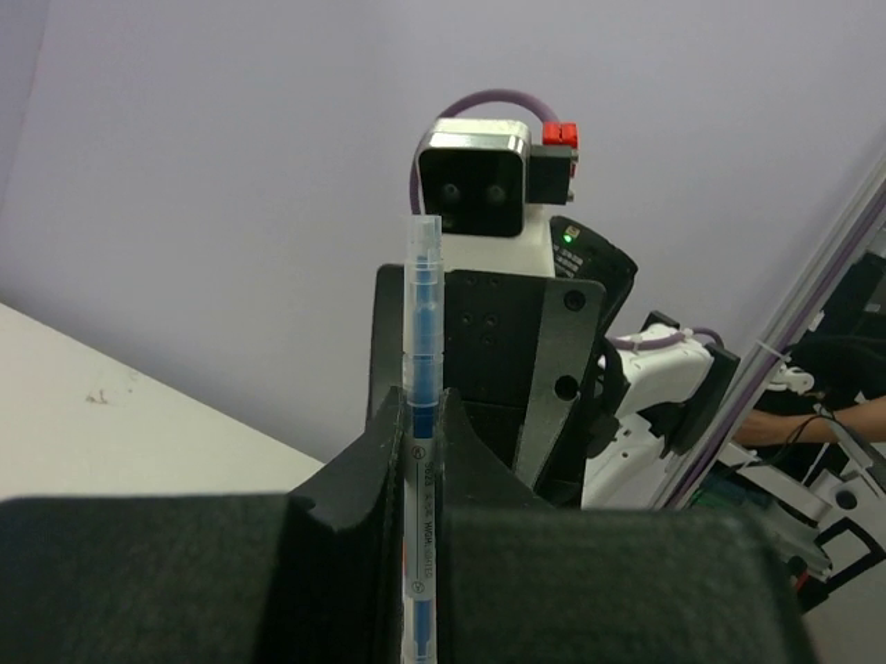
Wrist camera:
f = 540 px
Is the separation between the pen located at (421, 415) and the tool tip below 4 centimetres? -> yes
